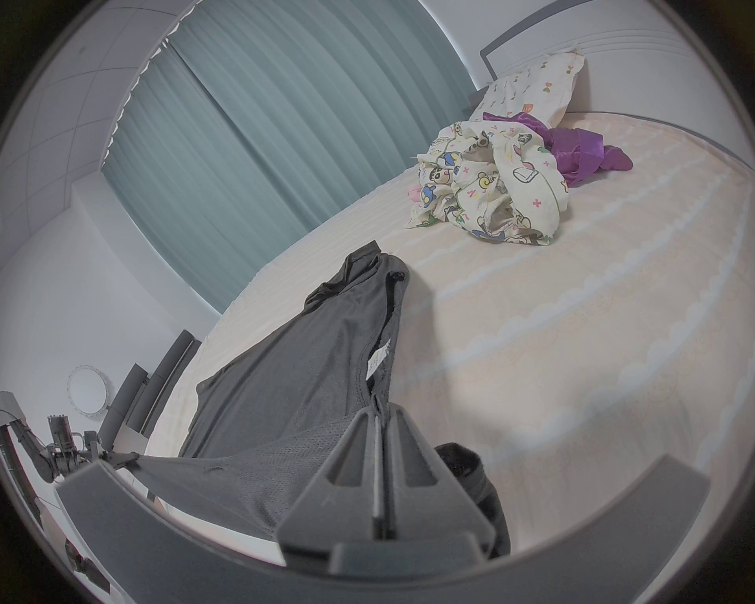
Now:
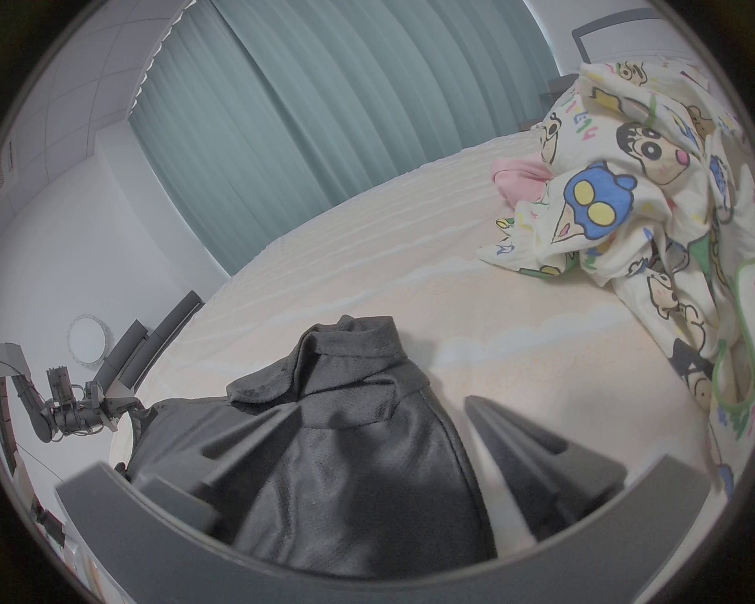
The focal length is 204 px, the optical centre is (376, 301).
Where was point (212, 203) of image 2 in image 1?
[195, 244]
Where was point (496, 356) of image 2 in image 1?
[408, 247]
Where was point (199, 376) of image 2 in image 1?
[260, 336]
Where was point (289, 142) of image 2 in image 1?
[262, 181]
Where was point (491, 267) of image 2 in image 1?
[407, 230]
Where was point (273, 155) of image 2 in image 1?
[250, 194]
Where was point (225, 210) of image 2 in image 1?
[209, 249]
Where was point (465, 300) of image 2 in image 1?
[399, 240]
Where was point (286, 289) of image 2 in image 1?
[309, 275]
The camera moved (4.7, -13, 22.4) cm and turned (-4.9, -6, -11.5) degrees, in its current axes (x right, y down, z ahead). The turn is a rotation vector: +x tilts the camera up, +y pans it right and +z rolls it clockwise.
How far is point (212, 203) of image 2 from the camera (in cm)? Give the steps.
Match in image 1: (195, 244)
Lens distortion: too large to triangulate
Depth by eye ≈ 145.8 cm
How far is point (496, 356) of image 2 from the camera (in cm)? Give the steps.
Match in image 1: (408, 247)
Lens distortion: too large to triangulate
Depth by eye ≈ 9.2 cm
